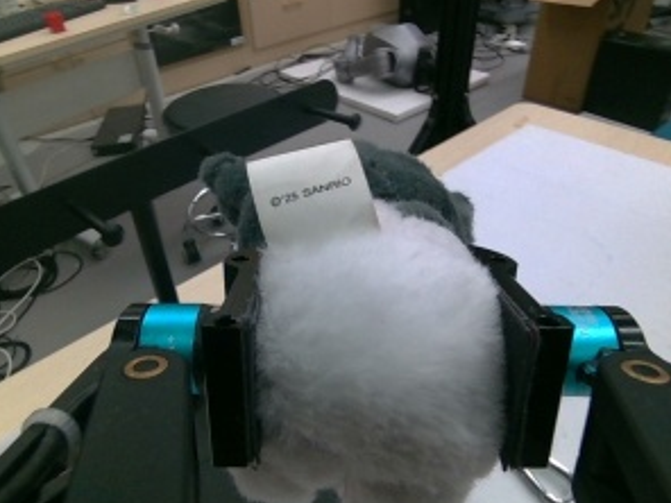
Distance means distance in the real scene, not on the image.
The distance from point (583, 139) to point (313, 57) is 8.1 ft.
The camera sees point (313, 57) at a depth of 9.3 ft.
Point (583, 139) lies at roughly 2.1 ft from the camera.
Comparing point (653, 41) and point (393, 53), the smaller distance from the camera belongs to point (653, 41).
